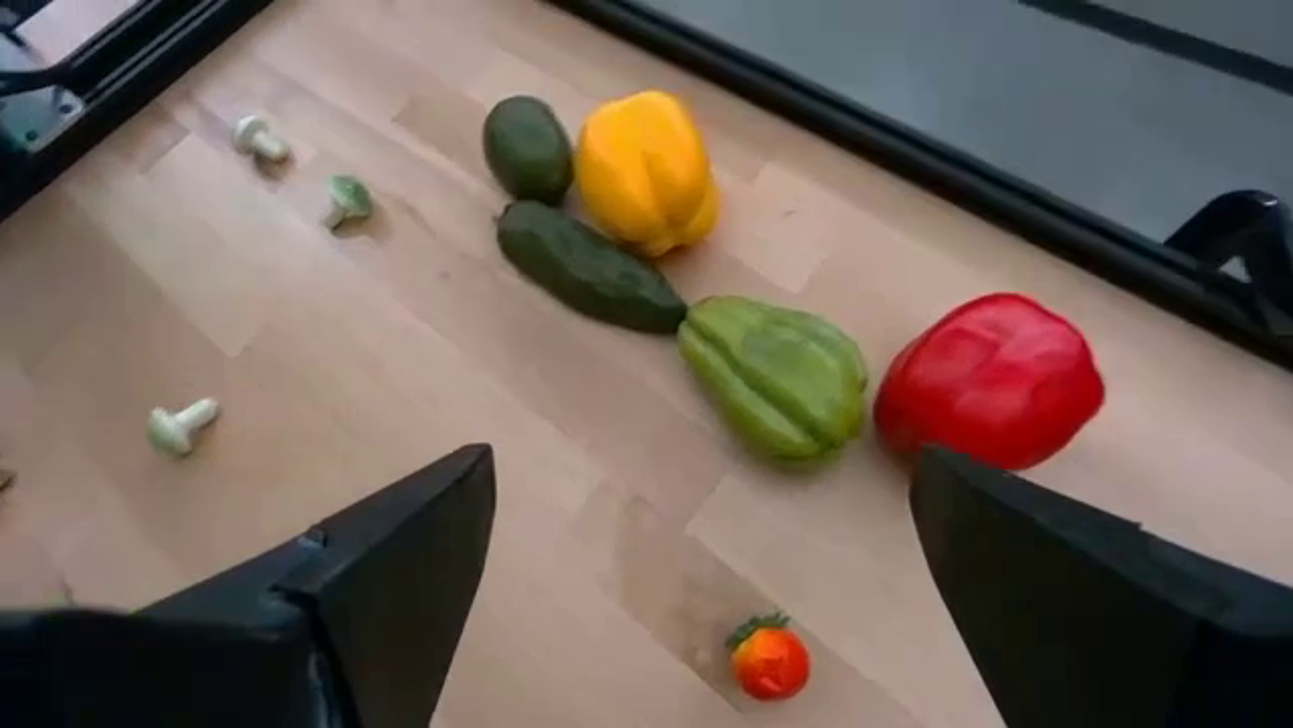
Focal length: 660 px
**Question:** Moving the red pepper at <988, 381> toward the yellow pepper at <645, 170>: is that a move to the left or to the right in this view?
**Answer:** left

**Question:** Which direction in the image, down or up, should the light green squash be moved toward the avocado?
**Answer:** up

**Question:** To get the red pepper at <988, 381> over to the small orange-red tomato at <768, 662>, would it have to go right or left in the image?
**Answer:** left

